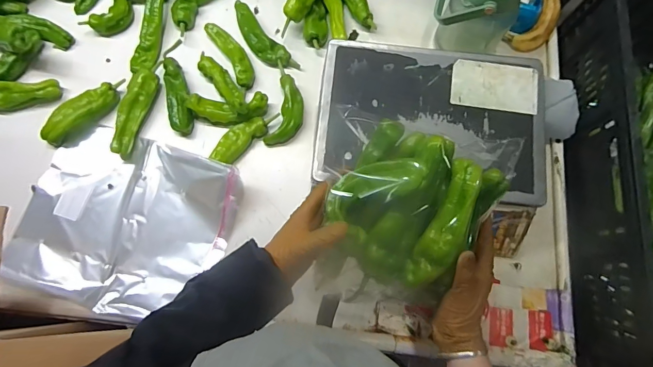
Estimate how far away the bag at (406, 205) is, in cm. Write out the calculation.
Opposite edges: (389, 119), (353, 300)
Real size ~ 19.9 cm
Size in pixels = sqrt((389 - 353)**2 + (300 - 119)**2) = 185 px
Focal length ~ 380 px
Depth = focal length * real size / size in pixels = 380 * 19.9 / 185 = 40.9 cm
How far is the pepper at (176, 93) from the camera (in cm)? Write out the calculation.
Opposite edges: (171, 46), (187, 136)
Real size ~ 16.3 cm
Size in pixels = sqrt((187 - 171)**2 + (136 - 46)**2) = 91 px
Depth = focal length * real size / size in pixels = 380 * 16.3 / 91 = 68.1 cm
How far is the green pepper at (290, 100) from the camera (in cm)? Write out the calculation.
Opposite edges: (279, 61), (263, 142)
Real size ~ 14.5 cm
Size in pixels = sqrt((279 - 263)**2 + (142 - 61)**2) = 83 px
Depth = focal length * real size / size in pixels = 380 * 14.5 / 83 = 66.4 cm
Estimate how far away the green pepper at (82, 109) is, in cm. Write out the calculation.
Opposite edges: (40, 132), (125, 81)
Real size ~ 17.1 cm
Size in pixels = sqrt((125 - 40)**2 + (132 - 81)**2) = 99 px
Depth = focal length * real size / size in pixels = 380 * 17.1 / 99 = 65.6 cm
